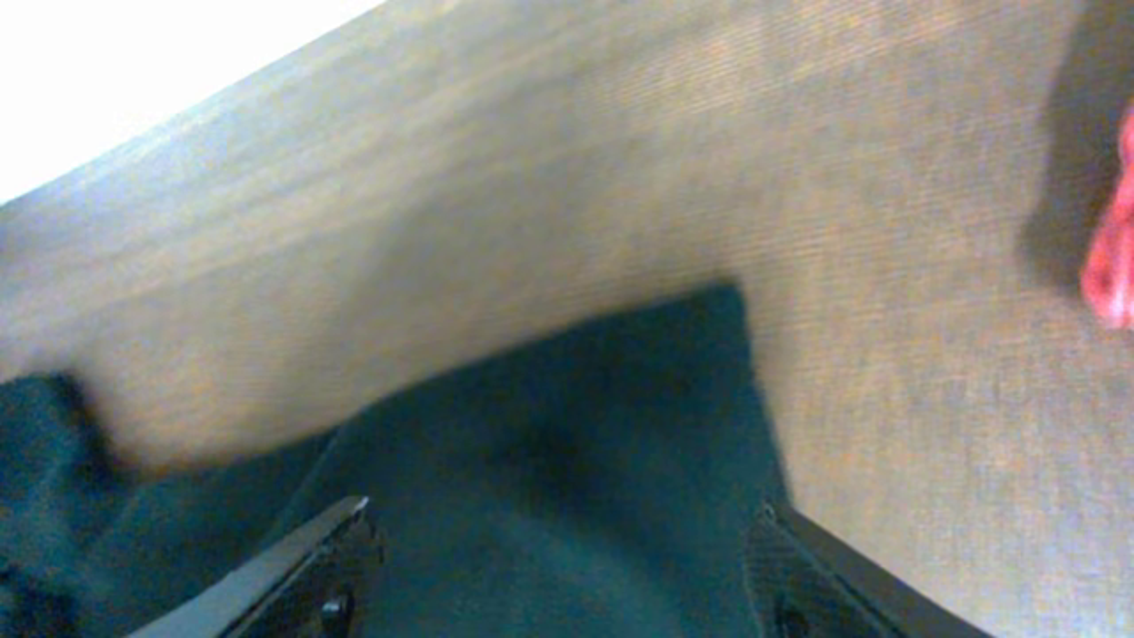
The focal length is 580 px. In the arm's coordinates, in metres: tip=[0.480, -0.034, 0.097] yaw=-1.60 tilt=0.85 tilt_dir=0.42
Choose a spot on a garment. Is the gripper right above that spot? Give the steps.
Garment: at (564, 472)
Spot straight below the gripper: (707, 516)
Error right in the picture: about -0.050 m
Error up in the picture: about 0.015 m
Picture right, in the arm's axes = (cos(yaw), sin(yaw)) = (cos(-1.60), sin(-1.60)) = (-0.029, -1.000)
Picture up, in the arm's axes = (-sin(yaw), cos(yaw)) = (1.000, -0.029)
Move = error right * picture right + error up * picture up = -0.050 * (-0.029, -1.000) + 0.015 * (1.000, -0.029) = (0.016, 0.050) m
Goal = tip + move = (0.480, -0.034) + (0.016, 0.050) = (0.496, 0.016) m
Length of the move = sqrt(0.016^2 + 0.050^2) = 0.052 m
Lined up (within 0.02 m)? 0.052 >= 0.02, so no
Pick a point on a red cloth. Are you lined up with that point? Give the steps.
Red cloth: at (1108, 268)
Spot straight below the gripper: (707, 516)
Error right in the picture: about 0.108 m
Error up in the picture: about 0.060 m
Picture right, in the arm's axes = (cos(yaw), sin(yaw)) = (cos(-1.60), sin(-1.60)) = (-0.029, -1.000)
Picture up, in the arm's axes = (-sin(yaw), cos(yaw)) = (1.000, -0.029)
Move = error right * picture right + error up * picture up = 0.108 * (-0.029, -1.000) + 0.060 * (1.000, -0.029) = (0.057, -0.110) m
Goal = tip + move = (0.480, -0.034) + (0.057, -0.110) = (0.537, -0.144) m
Length of the move = sqrt(0.057^2 + (-0.110)^2) = 0.124 m
Lined up (within 0.02 m)? 0.124 >= 0.02, so no
